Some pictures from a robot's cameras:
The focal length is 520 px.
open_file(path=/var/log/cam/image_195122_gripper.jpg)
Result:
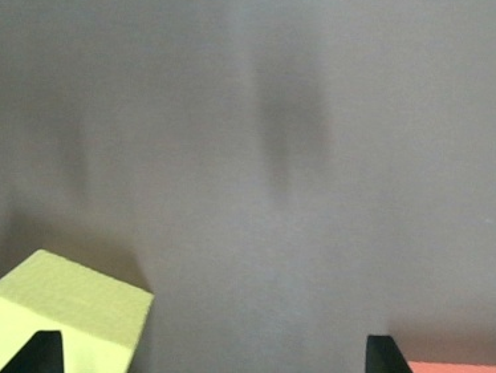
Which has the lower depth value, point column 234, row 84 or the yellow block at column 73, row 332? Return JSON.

{"estimate": "yellow block at column 73, row 332"}

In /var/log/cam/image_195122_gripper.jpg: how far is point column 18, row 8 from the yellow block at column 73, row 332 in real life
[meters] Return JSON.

{"estimate_m": 0.146}

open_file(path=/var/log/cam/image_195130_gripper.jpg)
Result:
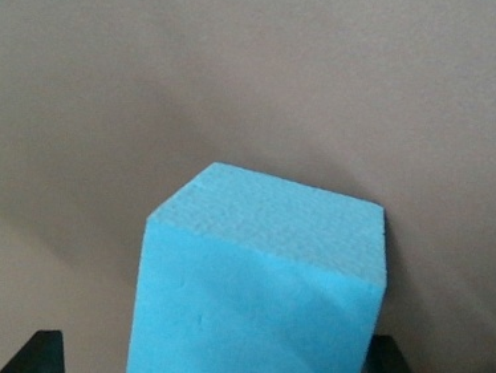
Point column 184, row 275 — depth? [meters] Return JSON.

{"estimate_m": 0.128}

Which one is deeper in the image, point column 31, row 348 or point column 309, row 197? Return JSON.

{"estimate": "point column 309, row 197"}

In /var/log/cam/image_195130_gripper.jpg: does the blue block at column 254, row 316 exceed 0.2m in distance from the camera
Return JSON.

{"estimate": false}

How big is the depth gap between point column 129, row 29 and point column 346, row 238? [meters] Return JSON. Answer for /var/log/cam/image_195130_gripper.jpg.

{"estimate_m": 0.035}

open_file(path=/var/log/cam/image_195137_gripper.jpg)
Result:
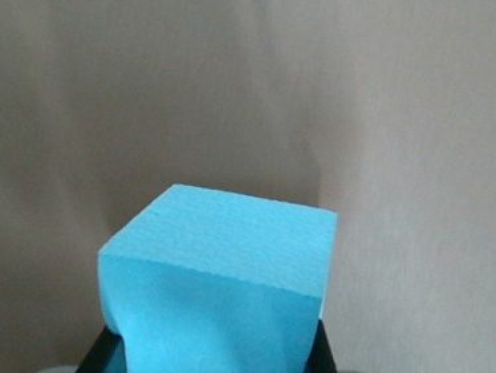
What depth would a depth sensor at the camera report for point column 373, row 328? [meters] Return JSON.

{"estimate_m": 0.204}

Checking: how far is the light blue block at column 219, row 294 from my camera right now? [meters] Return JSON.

{"estimate_m": 0.128}

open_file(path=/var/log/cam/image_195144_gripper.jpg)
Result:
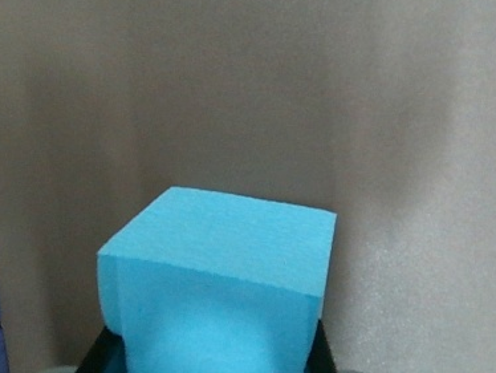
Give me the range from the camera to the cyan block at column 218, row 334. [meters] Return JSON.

{"estimate_m": 0.131}

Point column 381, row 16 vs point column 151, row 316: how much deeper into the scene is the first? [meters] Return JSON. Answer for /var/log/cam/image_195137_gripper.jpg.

{"estimate_m": 0.041}

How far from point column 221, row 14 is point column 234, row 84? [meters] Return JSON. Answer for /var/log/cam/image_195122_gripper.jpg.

{"estimate_m": 0.033}

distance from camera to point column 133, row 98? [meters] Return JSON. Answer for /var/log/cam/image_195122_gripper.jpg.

{"estimate_m": 0.239}

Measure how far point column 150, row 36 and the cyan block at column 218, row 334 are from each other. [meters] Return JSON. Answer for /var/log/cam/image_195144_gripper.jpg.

{"estimate_m": 0.101}

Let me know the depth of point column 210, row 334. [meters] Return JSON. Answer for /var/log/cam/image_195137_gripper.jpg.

{"estimate_m": 0.131}

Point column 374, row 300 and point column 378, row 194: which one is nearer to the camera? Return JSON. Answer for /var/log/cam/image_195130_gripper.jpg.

{"estimate": "point column 374, row 300"}

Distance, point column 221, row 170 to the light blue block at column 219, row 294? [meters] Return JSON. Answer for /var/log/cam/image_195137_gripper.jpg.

{"estimate_m": 0.072}

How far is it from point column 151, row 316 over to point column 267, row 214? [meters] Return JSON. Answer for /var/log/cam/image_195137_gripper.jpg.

{"estimate_m": 0.051}

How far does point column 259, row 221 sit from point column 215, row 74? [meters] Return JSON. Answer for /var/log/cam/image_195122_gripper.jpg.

{"estimate_m": 0.073}

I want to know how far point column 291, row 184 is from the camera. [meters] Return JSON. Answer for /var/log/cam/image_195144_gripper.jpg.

{"estimate_m": 0.180}

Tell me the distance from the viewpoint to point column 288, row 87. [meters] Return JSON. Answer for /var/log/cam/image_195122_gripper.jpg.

{"estimate_m": 0.242}

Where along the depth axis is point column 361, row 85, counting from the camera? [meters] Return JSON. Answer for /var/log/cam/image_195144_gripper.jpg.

{"estimate_m": 0.166}

